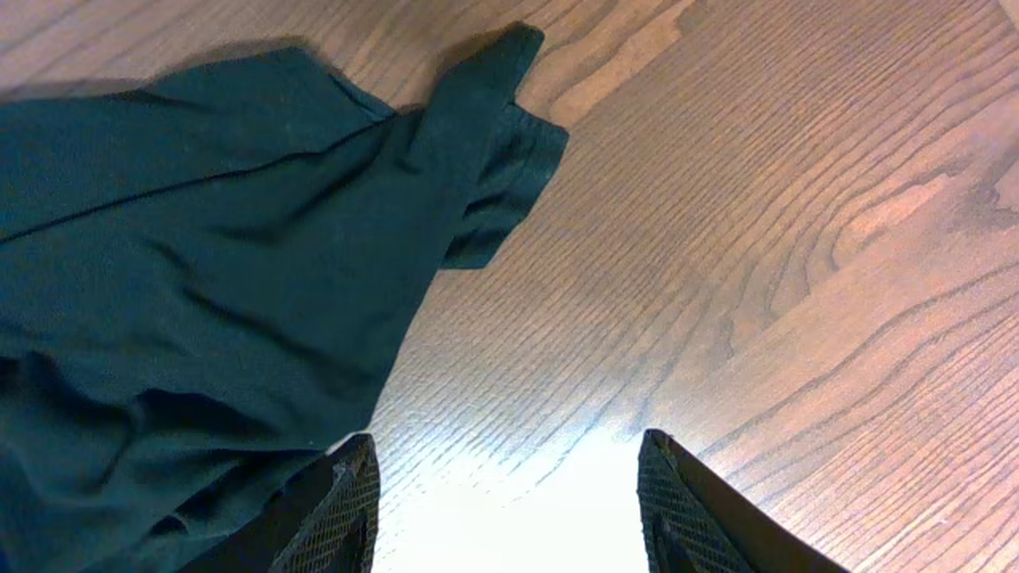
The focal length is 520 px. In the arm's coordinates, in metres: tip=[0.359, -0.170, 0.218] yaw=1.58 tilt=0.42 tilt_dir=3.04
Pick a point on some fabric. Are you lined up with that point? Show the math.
Fabric: at (239, 209)
Going straight down, the gripper lands at: (487, 336)
Offset right in the image ≈ -0.150 m
Offset up in the image ≈ 0.076 m
Image right, in the arm's axes = (cos(yaw), sin(yaw)) = (cos(1.58), sin(1.58)) = (-0.009, 1.000)
Image up, in the arm's axes = (-sin(yaw), cos(yaw)) = (-1.000, -0.009)
Move = offset right · image right + offset up · image up = -0.150 · (-0.009, 1.000) + 0.076 · (-1.000, -0.009) = (-0.075, -0.151) m
Goal = tip + move = (0.359, -0.170) + (-0.075, -0.151) = (0.284, -0.321) m
Distance to move = √((-0.075)² + (-0.151)²) = 0.169 m
Lined up (within 0.02 m)? 0.169 ≥ 0.02, so no
